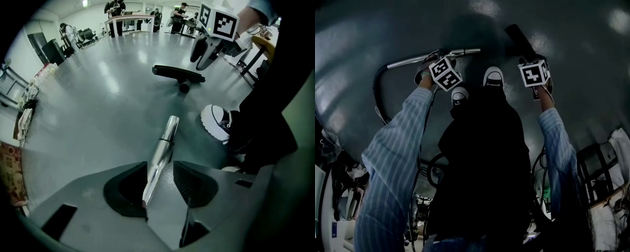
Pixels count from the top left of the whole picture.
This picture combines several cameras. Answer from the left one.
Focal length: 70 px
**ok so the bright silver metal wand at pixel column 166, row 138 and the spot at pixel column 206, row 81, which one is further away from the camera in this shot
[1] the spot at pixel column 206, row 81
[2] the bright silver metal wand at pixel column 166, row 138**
[1] the spot at pixel column 206, row 81

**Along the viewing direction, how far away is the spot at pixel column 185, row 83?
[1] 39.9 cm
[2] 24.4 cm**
[2] 24.4 cm

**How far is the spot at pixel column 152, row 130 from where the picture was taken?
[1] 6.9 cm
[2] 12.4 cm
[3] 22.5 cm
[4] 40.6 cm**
[3] 22.5 cm

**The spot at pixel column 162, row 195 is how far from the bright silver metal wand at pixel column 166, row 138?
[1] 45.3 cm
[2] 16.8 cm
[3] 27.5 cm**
[2] 16.8 cm

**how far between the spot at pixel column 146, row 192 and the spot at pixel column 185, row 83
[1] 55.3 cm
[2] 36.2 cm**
[2] 36.2 cm

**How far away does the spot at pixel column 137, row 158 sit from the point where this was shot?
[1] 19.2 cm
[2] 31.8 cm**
[1] 19.2 cm

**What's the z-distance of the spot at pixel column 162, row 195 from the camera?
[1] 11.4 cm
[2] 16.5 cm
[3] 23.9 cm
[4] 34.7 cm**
[2] 16.5 cm

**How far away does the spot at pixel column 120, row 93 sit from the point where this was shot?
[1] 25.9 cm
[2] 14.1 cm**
[1] 25.9 cm

